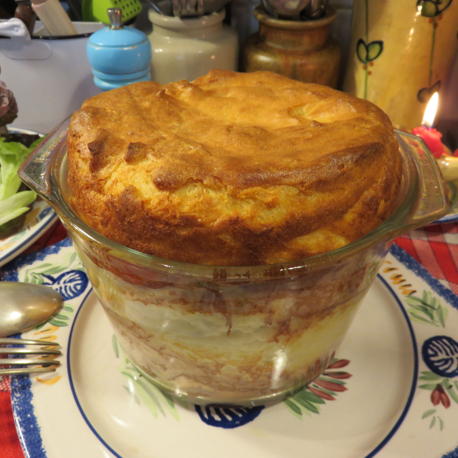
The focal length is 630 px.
The camera is separated from the lit candle by 56 centimetres.
The maximum extent of the golden brown soufflé crust is roughly 19 centimetres.
From the image, the width of the blue pepper mill is estimated at 6 centimetres.
